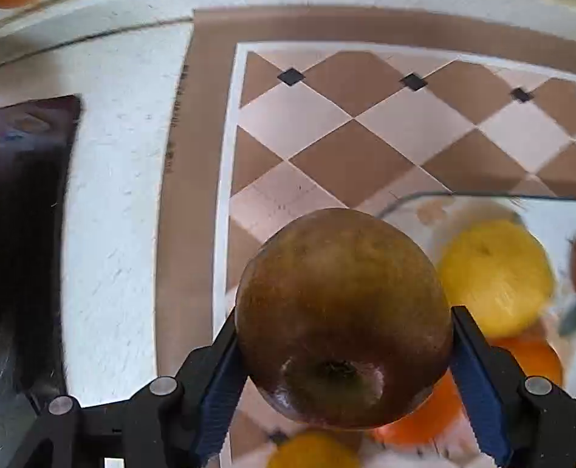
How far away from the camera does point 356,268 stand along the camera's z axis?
83 mm

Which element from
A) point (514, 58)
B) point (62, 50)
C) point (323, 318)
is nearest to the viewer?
point (323, 318)

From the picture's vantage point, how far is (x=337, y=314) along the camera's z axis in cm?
8.0

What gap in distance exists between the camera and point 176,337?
0.23m

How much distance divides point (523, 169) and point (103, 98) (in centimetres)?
31.5

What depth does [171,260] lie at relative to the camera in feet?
0.78

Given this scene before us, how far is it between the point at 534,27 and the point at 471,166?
0.14m

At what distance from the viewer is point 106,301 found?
0.24 meters

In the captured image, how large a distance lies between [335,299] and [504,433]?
0.05m

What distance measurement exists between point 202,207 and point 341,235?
162mm

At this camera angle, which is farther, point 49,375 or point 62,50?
point 62,50

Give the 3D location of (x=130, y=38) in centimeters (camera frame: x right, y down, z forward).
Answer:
(-13.5, -15.5, 25.6)

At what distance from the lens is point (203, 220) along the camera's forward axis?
0.23 m

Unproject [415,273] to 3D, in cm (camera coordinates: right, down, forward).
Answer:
(3.1, 1.0, 8.6)

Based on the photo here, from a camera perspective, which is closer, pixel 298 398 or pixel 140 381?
pixel 298 398

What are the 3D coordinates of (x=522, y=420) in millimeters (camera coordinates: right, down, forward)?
(46, 40, 59)

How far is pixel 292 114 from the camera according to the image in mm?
234

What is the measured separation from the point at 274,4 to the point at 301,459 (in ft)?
0.97

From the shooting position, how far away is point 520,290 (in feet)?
0.48

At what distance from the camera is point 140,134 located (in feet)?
0.81

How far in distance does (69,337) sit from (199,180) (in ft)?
0.52

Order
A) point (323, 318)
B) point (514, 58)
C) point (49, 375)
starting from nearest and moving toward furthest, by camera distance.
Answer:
point (323, 318)
point (514, 58)
point (49, 375)

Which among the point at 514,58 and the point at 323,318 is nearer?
the point at 323,318
